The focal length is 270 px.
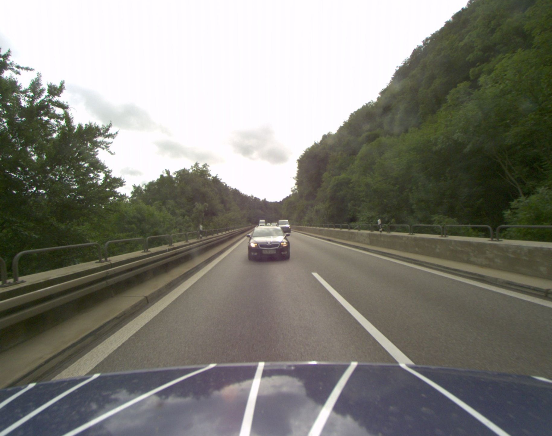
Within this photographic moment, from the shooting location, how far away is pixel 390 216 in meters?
23.3

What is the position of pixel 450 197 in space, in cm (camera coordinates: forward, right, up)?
(1844, 1123, 129)

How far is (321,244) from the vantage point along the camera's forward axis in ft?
66.3

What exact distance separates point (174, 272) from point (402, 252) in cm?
917

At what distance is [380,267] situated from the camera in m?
9.88

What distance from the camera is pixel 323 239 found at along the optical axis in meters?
24.0

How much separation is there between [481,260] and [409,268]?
225cm

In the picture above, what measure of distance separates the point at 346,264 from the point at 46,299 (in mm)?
9165

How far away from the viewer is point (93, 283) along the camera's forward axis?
4.68 m

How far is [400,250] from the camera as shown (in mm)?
11942

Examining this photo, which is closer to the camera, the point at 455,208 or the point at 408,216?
the point at 455,208

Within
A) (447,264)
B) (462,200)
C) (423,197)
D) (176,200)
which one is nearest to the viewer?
(447,264)

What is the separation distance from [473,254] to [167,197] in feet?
180

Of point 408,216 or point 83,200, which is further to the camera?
point 408,216

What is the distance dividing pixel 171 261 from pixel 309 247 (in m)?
11.1

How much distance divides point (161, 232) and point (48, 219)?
13439 mm

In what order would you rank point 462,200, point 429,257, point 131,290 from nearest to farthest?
point 131,290, point 429,257, point 462,200

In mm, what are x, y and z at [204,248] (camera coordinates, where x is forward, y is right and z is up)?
(13107, -3501, -1474)

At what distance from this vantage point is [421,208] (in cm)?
1993

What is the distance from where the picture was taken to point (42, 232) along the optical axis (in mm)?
10442

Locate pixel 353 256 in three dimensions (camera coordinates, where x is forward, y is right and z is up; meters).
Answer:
(13.30, 3.67, -1.83)

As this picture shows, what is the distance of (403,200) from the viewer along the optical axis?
76.7 feet
